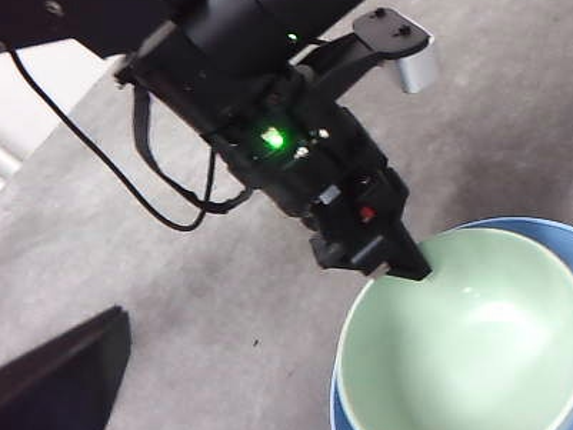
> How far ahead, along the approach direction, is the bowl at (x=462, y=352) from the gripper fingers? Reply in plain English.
The approach-axis offset between the TCP and the bowl at (x=462, y=352) is 0.20 m.
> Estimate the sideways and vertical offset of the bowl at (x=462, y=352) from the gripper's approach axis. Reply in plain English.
To center the bowl at (x=462, y=352) on the tool axis, the gripper moves 0.05 m to the right and 0.16 m down.
